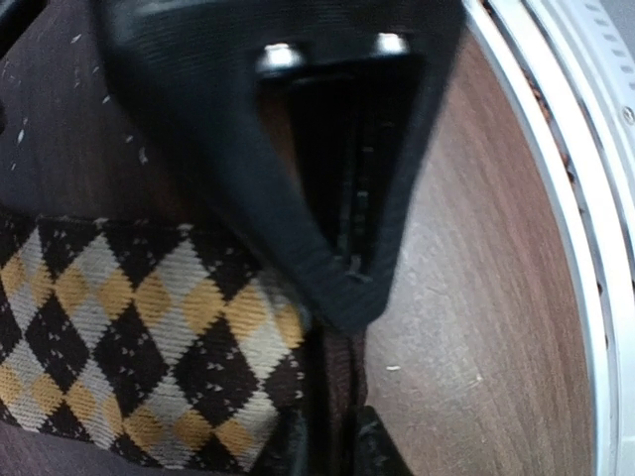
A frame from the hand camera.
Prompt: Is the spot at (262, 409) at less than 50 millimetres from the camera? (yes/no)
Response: No.

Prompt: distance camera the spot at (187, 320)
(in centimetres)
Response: Approximately 8.8 centimetres.

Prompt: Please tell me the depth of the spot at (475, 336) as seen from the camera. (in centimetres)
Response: Approximately 10.5 centimetres.

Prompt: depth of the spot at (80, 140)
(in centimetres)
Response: Approximately 9.1 centimetres.

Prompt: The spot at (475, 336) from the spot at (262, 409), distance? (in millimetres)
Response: Approximately 74 millimetres.

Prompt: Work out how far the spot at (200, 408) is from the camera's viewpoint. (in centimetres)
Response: Approximately 8.6 centimetres.

